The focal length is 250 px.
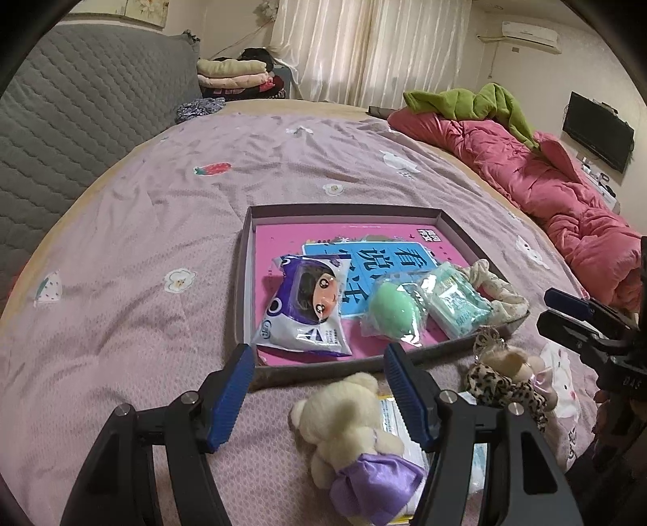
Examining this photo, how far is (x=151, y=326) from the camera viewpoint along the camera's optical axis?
0.192m

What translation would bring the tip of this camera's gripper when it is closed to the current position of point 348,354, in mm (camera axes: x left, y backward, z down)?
(-21, -50, 19)

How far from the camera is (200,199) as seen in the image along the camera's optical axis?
0.339 metres

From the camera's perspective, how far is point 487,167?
26.63 inches

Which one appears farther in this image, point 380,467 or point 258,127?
point 258,127

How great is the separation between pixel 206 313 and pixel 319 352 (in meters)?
0.111

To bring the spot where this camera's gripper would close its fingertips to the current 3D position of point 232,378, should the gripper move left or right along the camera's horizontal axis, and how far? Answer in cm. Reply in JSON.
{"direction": "left", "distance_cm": 3.4}

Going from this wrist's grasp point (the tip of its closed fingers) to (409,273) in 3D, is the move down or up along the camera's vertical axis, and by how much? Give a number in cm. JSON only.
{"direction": "up", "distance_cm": 4.7}

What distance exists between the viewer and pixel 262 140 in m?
0.535

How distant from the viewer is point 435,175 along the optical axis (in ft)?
1.815

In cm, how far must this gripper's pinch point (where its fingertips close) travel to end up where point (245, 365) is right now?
4.4

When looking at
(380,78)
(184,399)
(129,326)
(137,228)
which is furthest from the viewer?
(380,78)

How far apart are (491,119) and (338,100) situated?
1.996 metres

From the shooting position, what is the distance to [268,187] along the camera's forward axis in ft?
1.269

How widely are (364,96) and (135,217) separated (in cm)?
277.5

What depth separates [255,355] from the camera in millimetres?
184

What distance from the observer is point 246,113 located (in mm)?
922

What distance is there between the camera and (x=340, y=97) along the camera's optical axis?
2.132 m

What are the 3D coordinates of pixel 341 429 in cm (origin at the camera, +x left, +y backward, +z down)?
(-1.2, -13.3, 8.9)

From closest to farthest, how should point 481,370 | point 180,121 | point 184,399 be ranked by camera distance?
point 184,399, point 481,370, point 180,121

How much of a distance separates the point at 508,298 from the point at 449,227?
0.556 feet

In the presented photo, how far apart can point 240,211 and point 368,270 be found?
0.654 ft

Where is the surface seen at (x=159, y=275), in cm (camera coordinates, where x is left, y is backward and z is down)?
(17.2, -22.4, -0.9)

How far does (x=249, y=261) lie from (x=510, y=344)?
30.7cm

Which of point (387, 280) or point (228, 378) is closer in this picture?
point (228, 378)

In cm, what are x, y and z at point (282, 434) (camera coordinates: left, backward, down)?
(2.7, -14.8, 10.4)

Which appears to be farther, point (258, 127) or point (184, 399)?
point (258, 127)
